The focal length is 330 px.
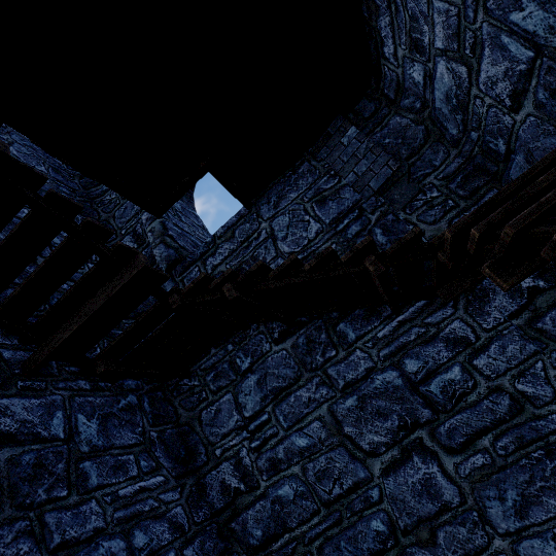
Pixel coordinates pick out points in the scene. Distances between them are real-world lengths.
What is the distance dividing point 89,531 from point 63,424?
1195 mm

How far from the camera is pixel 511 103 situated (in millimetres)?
3494

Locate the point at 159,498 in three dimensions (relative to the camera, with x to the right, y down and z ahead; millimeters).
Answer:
(-1555, 2886, 4136)

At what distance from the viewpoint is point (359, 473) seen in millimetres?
4051

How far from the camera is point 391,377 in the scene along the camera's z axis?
13.9 feet

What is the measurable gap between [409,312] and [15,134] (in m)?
9.08

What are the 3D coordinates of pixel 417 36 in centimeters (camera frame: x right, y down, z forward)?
(161, -279, 400)

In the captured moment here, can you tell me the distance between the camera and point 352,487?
13.2 ft

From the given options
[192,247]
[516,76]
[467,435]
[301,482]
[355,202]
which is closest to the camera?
[516,76]

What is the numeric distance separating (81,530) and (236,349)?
285cm

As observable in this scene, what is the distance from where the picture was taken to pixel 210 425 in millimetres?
5075

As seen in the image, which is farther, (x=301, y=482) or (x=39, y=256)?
(x=39, y=256)

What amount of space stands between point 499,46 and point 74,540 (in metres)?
6.18

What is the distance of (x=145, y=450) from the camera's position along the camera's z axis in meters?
4.48

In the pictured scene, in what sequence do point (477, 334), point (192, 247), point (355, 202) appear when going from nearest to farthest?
point (477, 334) < point (355, 202) < point (192, 247)

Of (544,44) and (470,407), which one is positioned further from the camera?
(470,407)

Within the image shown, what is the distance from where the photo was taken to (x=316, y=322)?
4.87 metres

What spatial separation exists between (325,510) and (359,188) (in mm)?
4521

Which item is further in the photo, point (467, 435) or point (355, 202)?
point (355, 202)

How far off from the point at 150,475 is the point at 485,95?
6111 mm

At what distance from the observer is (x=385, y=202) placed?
4990 millimetres

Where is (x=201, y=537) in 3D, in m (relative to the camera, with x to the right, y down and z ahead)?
(-1.03, 3.48, 4.23)

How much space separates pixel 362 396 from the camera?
4304 millimetres
